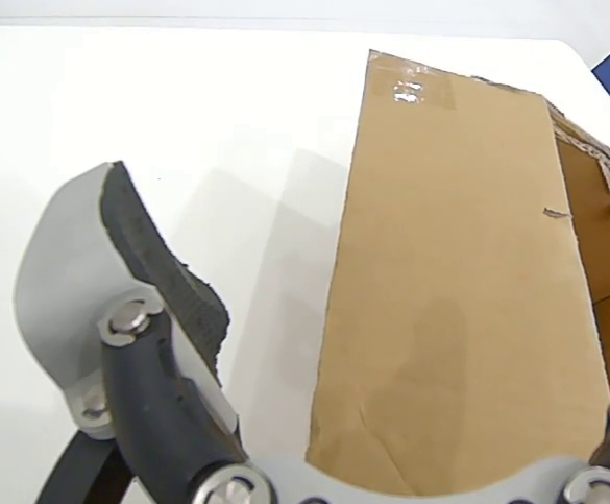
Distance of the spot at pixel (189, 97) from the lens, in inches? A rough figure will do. The camera is separated from the spot at pixel (189, 97) by 15 inches.
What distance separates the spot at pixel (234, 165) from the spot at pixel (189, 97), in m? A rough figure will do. The 3D distance between the spot at pixel (234, 165) and the spot at pixel (189, 97) comes to 0.06 metres.
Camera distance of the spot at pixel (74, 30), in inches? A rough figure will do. The range from the camera to the spot at pixel (74, 30) is 14 inches.
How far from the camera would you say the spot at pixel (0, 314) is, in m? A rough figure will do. In this image, the depth of the spot at pixel (0, 314) is roughly 0.27 metres.
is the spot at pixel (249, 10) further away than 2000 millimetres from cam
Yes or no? no
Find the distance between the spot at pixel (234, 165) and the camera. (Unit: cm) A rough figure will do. The spot at pixel (234, 165) has a depth from the camera of 36 centimetres.
